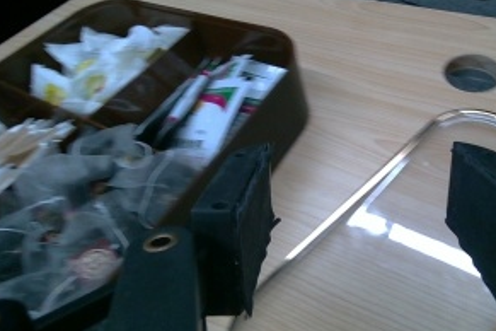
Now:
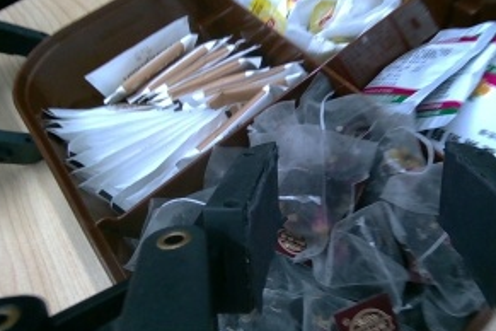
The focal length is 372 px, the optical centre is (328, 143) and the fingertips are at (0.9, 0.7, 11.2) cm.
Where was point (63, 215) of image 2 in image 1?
out of view
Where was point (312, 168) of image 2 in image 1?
[68, 182]
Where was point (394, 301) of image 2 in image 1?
[113, 241]
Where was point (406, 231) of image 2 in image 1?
[131, 201]
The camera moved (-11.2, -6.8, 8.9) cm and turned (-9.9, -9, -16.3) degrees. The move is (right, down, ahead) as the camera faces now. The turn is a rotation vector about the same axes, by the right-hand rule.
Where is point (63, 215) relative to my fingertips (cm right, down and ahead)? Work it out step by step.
Same point in image 1: out of view, so can't triangulate
Estimated depth ~ 21.9 cm
Right of the camera = (x - centre x) * depth / focal length = (63 - 328) * 21.9 / 372 = -15.6 cm
Down from the camera = (y - centre y) * depth / focal length = (215 - 143) * 21.9 / 372 = 4.2 cm
Offset = (right, down, depth) - fingertips = (-15.6, 4.2, 21.9) - (0.9, 0.7, 11.2) = (-16.5, 3.5, 10.7) cm
Between the fingers? no
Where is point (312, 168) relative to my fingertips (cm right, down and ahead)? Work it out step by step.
Same point in image 1: (68, 182)
Lens distortion: small
With the camera's turn undone = (68, 182) rotated by (9.9, 9, 16.3) degrees = (152, 57)
Parallax in x = 152 - 312 = -160 px
Pixels from centre = 152 - 328 = -176 px
Depth = (focal length * move right - pixels from centre * move ahead) / parallax = (372 * (-11.2) - (-176) * 8.9) / (-160) = (-4166.4 - (-1566.4)) / (-160) = -2600 / (-160) = 16.2 cm
Right of the camera = (x - centre x) * depth / focal length = (312 - 328) * 16.2 / 372 = -0.7 cm
Down from the camera = (y - centre y) * depth / focal length = (168 - 143) * 16.2 / 372 = 1.1 cm
Offset = (right, down, depth) - fingertips = (-0.7, 1.1, 16.2) - (0.9, 0.7, 11.2) = (-1.6, 0.4, 5.0) cm
Between the fingers? no
